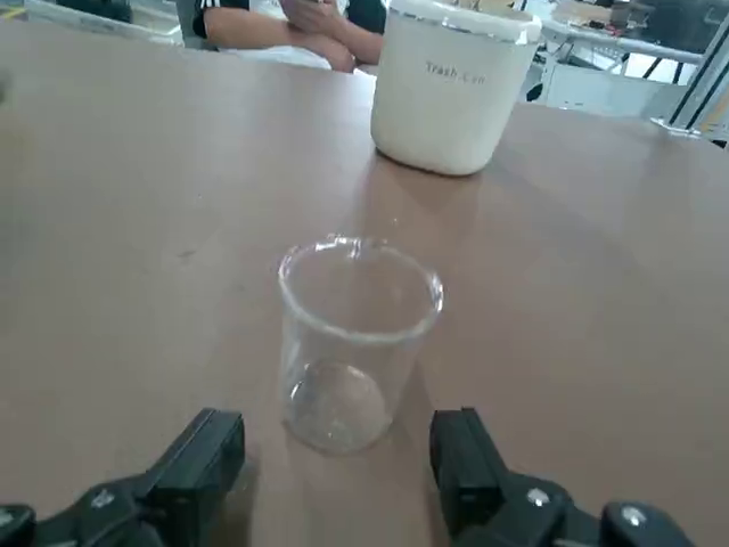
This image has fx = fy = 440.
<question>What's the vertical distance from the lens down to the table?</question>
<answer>~6.6 inches.</answer>
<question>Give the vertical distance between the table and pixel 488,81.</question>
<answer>~3.6 inches.</answer>
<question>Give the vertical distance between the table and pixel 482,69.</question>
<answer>~3.9 inches.</answer>
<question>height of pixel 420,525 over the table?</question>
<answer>~0.0 inches.</answer>
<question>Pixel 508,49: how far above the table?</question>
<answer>~4.6 inches.</answer>
